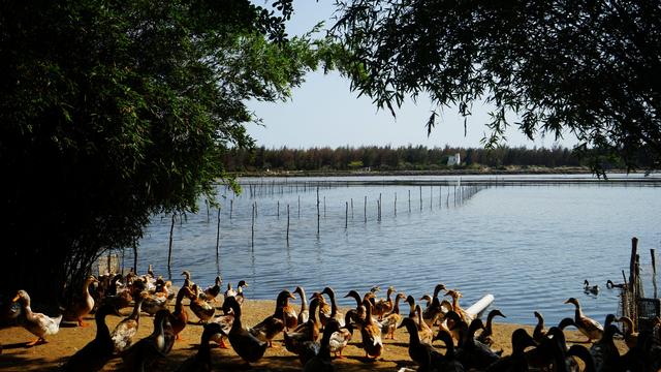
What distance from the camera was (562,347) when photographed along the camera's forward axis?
25.0ft

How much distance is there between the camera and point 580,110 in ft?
26.7

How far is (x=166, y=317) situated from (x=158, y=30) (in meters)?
6.26

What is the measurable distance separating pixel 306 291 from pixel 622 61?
51.7 ft

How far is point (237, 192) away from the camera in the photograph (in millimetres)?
15250

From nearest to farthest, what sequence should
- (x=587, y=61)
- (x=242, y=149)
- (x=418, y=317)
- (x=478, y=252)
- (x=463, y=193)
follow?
1. (x=587, y=61)
2. (x=418, y=317)
3. (x=242, y=149)
4. (x=478, y=252)
5. (x=463, y=193)

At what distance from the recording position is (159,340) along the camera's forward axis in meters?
8.23

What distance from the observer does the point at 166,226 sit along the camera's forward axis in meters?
50.2

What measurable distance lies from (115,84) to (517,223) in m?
40.3

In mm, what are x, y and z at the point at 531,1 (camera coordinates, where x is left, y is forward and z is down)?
(-2557, 7562, -2347)

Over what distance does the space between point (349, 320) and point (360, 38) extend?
5.15m

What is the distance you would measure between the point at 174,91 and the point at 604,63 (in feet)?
26.9

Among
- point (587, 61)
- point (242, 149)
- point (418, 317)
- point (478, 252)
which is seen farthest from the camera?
point (478, 252)

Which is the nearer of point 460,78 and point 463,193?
point 460,78

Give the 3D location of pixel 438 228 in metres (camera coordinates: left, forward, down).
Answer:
(-7.98, 43.94, 3.17)

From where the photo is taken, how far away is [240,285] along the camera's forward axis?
15250 mm

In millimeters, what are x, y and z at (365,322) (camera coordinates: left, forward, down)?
(-597, 10250, 2361)

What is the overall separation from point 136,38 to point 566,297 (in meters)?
16.5

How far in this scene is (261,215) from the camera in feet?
180

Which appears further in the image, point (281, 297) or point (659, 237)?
point (659, 237)

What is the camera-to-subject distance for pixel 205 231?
44.0m

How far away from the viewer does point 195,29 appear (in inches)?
516

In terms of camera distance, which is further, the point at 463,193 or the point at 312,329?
the point at 463,193
